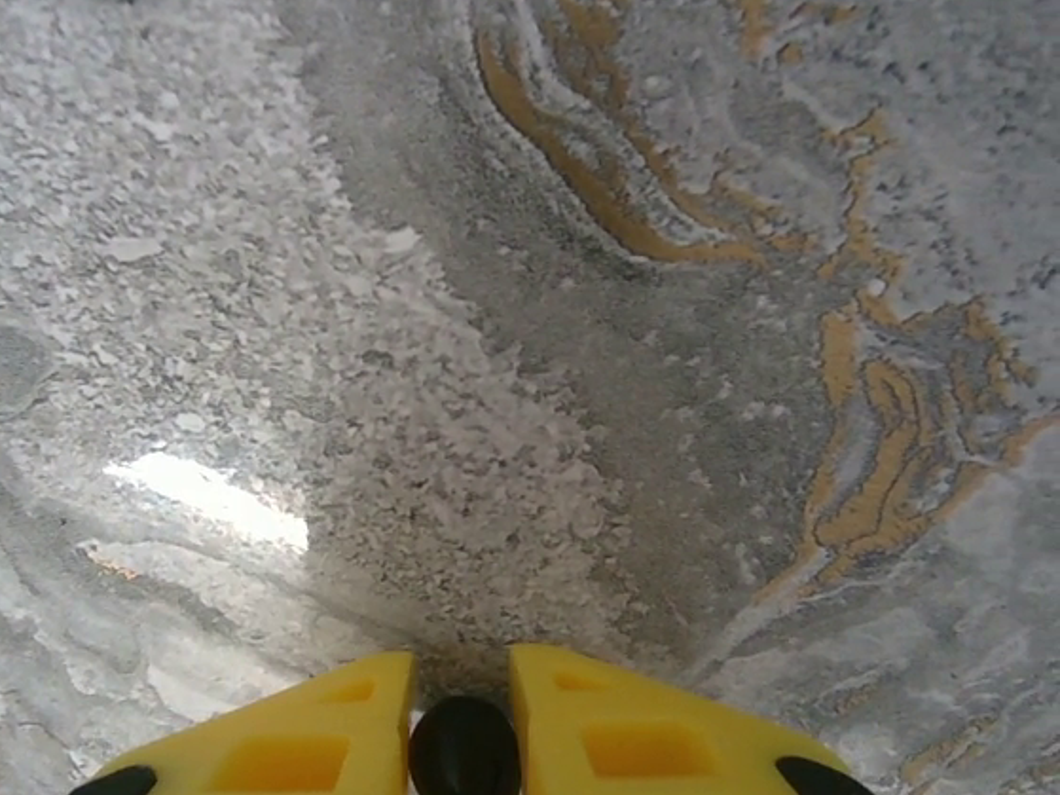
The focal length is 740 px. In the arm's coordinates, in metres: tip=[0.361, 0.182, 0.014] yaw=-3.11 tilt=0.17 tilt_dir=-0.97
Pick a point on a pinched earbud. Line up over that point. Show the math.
Pinched earbud: at (463, 765)
Going straight down, the gripper lands at: (464, 681)
Gap right in the image ~ 0.001 m
Gap up in the image ~ -0.006 m
Image right, in the arm's axes = (cos(yaw), sin(yaw)) = (cos(-3.11), sin(-3.11)) = (-1.000, -0.032)
Image up, in the arm's axes = (-sin(yaw), cos(yaw)) = (0.032, -1.000)
Move = gap right * image right + gap up * image up = 0.001 * (-1.000, -0.032) + (-0.006) * (0.032, -1.000) = (-0.001, 0.006) m
New position = tip + move = (0.361, 0.182) + (-0.001, 0.006) = (0.360, 0.188) m
Length of the move = sqrt((-0.001)**2 + 0.006**2) = 0.006 m
Lined up before the move (within 0.02 m)? 0.006 < 0.02, so yes
